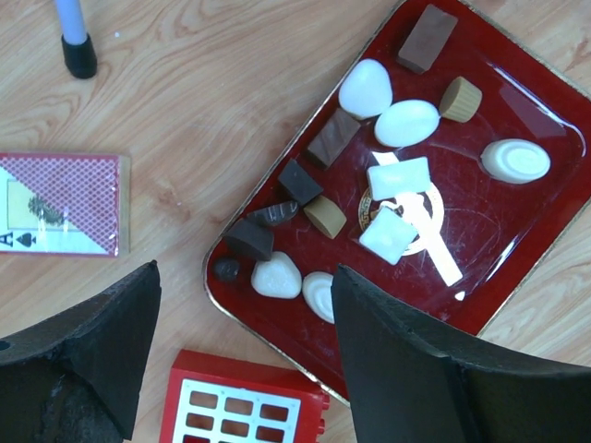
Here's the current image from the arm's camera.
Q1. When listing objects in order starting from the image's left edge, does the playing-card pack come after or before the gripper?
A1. Before

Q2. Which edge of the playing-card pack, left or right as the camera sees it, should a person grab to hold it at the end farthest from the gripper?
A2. Left

